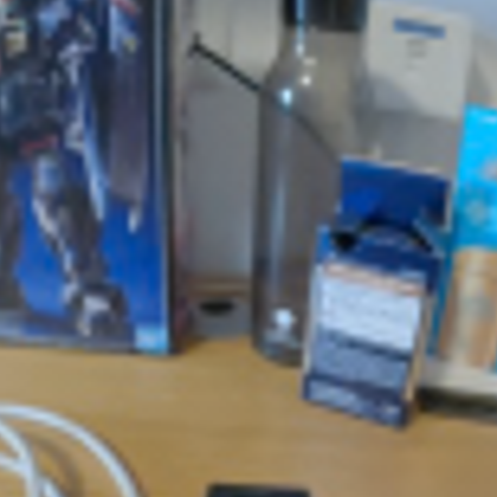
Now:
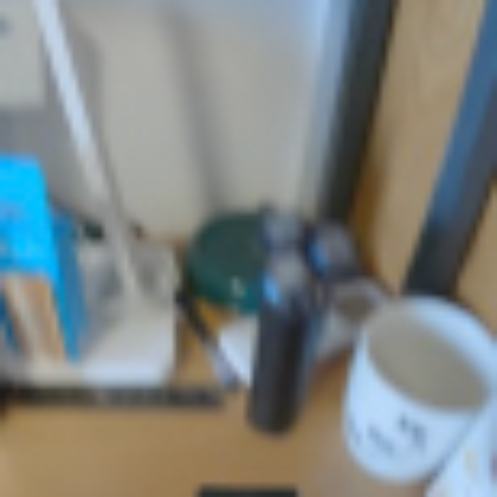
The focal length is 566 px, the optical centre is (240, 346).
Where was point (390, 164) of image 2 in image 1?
out of view
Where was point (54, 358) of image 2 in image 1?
[478, 360]
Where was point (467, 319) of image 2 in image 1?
out of view
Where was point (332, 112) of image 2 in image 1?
out of view
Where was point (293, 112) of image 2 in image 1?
out of view
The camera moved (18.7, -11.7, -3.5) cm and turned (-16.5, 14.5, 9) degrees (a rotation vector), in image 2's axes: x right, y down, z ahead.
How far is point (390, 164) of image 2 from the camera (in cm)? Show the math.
In image 1: out of view, so can't triangulate
Estimated depth ~ 45.4 cm
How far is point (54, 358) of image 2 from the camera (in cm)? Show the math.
In image 1: (478, 360)
Lens distortion: too large to triangulate
Estimated depth ~ 39.0 cm
